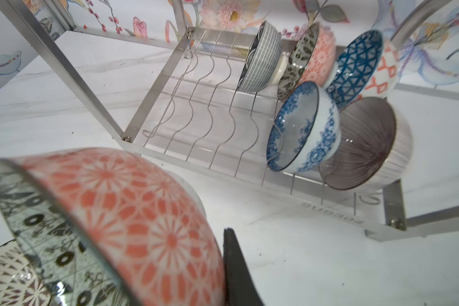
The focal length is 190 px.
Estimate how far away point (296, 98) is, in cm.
27.8
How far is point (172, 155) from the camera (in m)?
0.34
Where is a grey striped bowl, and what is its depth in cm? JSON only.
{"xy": [370, 160], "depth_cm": 24.9}
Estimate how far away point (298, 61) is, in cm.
35.2
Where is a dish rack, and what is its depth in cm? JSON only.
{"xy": [198, 99], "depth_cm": 39.8}
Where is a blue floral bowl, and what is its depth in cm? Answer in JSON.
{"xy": [314, 134], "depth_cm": 19.4}
